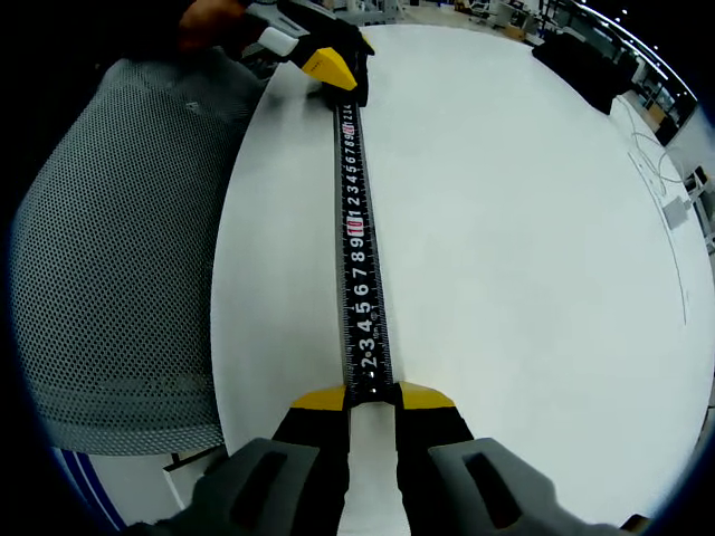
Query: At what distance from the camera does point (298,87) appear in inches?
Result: approx. 8.7 in
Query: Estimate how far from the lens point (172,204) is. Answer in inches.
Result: approx. 5.8 in
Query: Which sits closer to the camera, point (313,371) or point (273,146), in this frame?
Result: point (313,371)
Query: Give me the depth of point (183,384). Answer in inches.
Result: approx. 4.9 in
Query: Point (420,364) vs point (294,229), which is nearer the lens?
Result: point (420,364)
